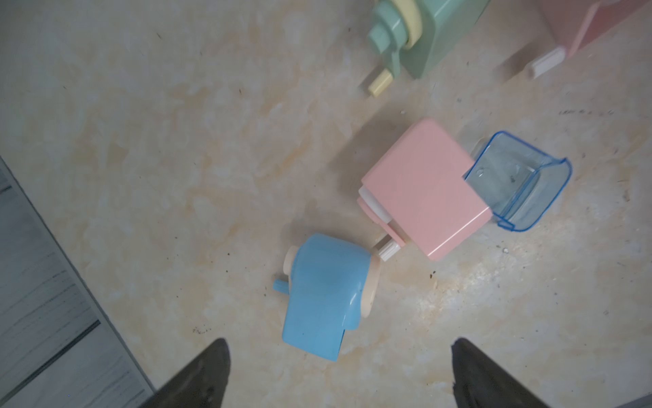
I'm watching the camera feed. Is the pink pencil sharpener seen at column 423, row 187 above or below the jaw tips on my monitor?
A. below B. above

B.

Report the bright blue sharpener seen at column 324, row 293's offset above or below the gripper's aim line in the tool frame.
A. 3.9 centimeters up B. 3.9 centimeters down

B.

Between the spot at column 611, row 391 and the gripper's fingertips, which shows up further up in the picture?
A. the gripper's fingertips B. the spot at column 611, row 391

A.

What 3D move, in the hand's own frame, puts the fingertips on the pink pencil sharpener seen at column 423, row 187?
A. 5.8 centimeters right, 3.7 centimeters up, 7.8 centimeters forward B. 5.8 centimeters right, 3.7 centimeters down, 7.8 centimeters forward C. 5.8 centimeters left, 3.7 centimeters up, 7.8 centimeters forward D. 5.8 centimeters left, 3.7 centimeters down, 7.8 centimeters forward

A.

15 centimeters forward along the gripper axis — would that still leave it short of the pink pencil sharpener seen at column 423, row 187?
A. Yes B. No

B.

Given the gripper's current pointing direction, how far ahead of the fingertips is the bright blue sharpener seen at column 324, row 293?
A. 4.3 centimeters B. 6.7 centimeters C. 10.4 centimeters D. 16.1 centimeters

B.

